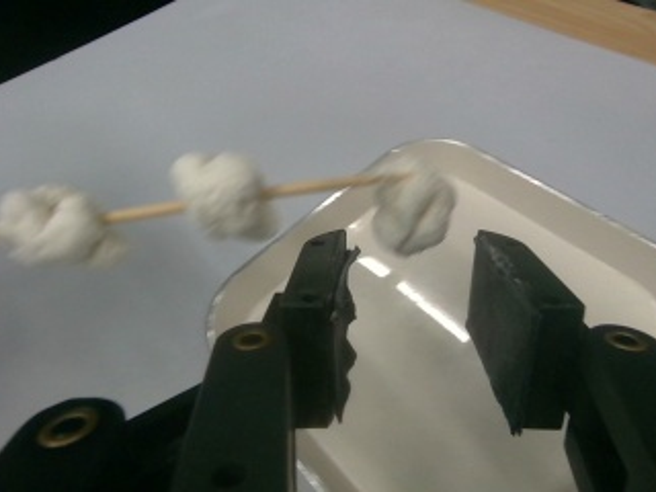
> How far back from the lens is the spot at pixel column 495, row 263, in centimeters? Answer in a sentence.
The camera is separated from the spot at pixel column 495, row 263 by 8.8 cm.
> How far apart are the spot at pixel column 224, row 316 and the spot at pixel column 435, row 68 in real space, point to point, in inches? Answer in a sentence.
Taking depth into account, the spot at pixel column 224, row 316 and the spot at pixel column 435, row 68 are 8.3 in apart.
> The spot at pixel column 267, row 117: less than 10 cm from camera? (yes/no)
No.
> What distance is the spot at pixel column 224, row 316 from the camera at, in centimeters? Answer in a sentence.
The distance between the lens and the spot at pixel column 224, row 316 is 18.9 cm.
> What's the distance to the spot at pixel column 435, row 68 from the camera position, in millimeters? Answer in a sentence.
In camera coordinates, the spot at pixel column 435, row 68 has a depth of 288 mm.
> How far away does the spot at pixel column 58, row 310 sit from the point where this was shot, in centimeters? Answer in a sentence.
Relative to the camera, the spot at pixel column 58, row 310 sits at a depth of 22.6 cm.
